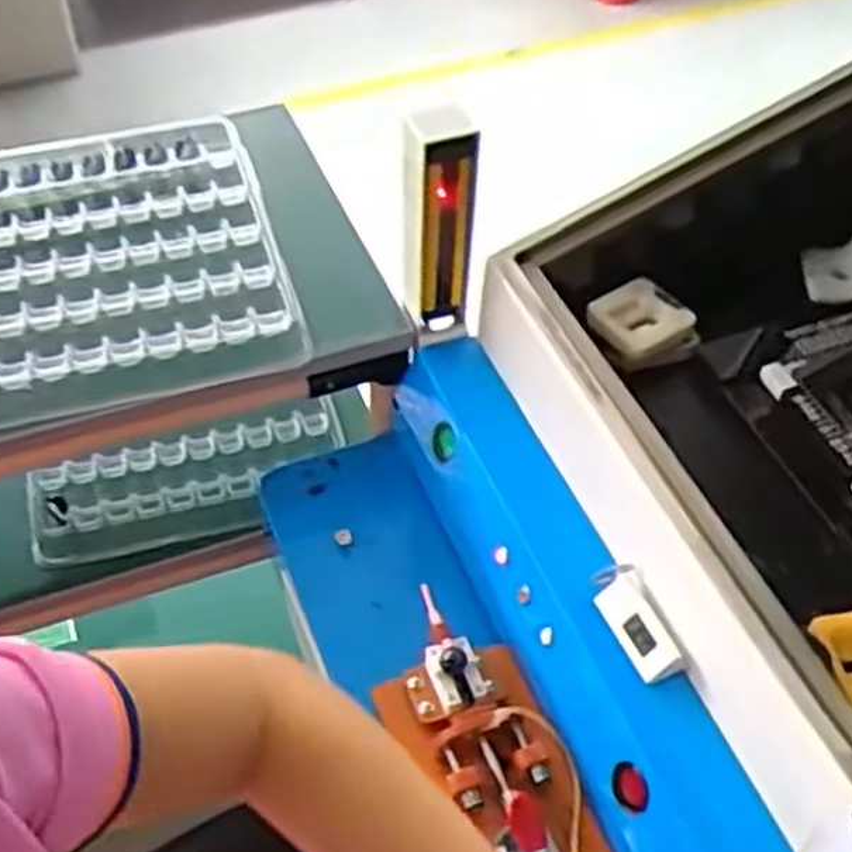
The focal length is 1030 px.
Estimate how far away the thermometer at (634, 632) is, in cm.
56.3
